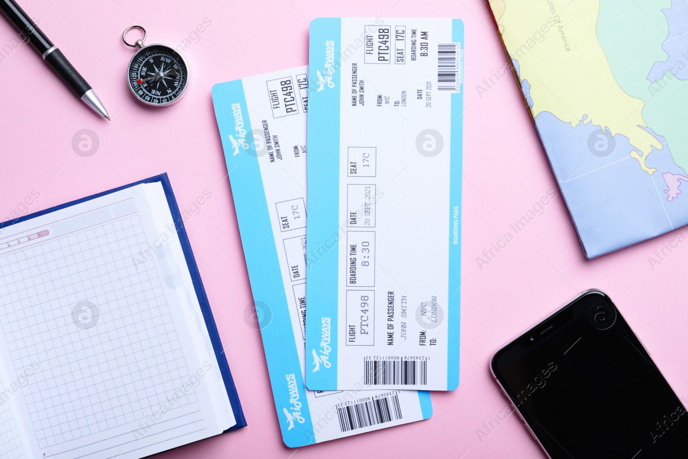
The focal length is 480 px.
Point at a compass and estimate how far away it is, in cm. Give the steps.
Position in the image: (156, 72)
Edges: (128, 27), (174, 103)
Size in pixels = √((174 − 128)² + (103 − 27)²) = 89 px
True size ≈ 4.5 cm
Distance from the camera = focal length × true size ÷ size in pixels = 480 × 4.5 ÷ 89 = 24.3 cm
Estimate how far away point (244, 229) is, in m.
0.246
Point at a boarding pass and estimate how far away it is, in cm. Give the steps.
Position in the image: (281, 257)
Edges: (243, 80), (336, 435)
Size in pixels = √((336 − 243)² + (435 − 80)²) = 367 px
True size ≈ 18.9 cm
Distance from the camera = focal length × true size ÷ size in pixels = 480 × 18.9 ÷ 367 = 24.7 cm
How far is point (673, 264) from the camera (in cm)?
25.4
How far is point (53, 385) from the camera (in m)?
0.233
